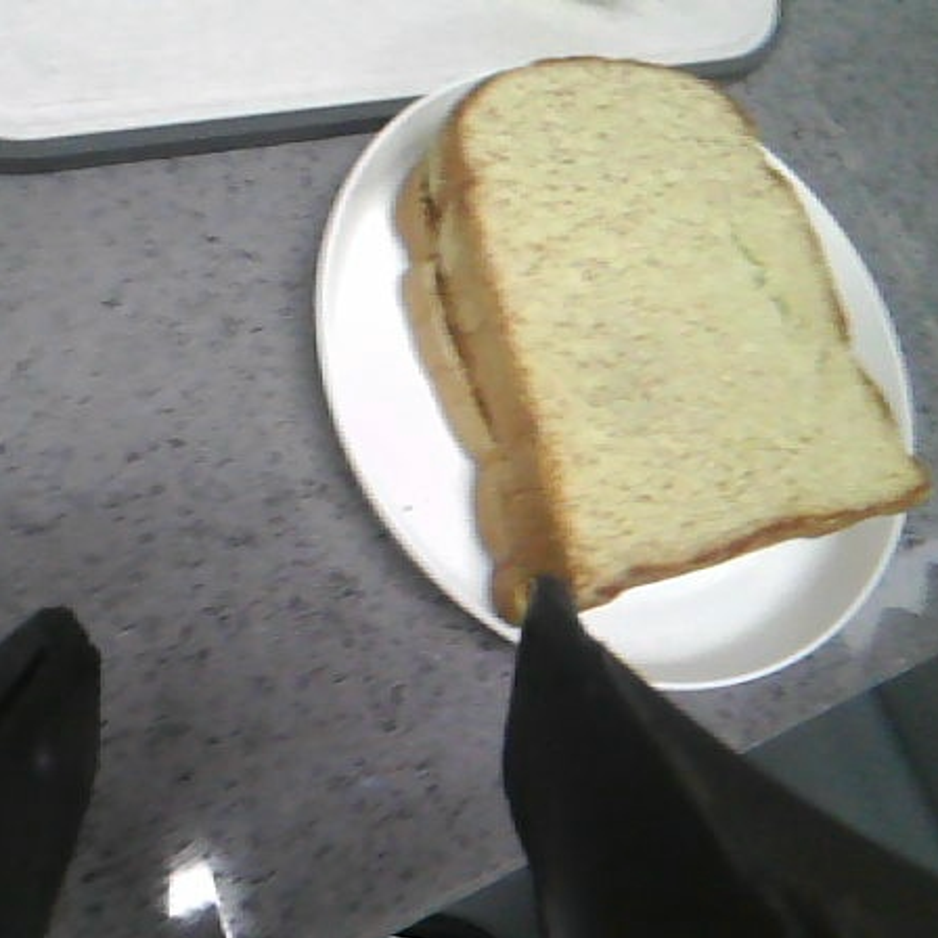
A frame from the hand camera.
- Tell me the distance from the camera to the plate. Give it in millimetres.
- The plate is at a depth of 277 mm.
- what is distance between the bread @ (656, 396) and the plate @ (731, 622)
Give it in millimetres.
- The vector from the bread @ (656, 396) to the plate @ (731, 622) has a length of 68 mm.
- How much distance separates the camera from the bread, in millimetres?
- From the viewpoint of this photo, the bread is 257 mm away.
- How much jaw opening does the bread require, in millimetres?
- From the image, the width of the bread is estimated at 116 mm.
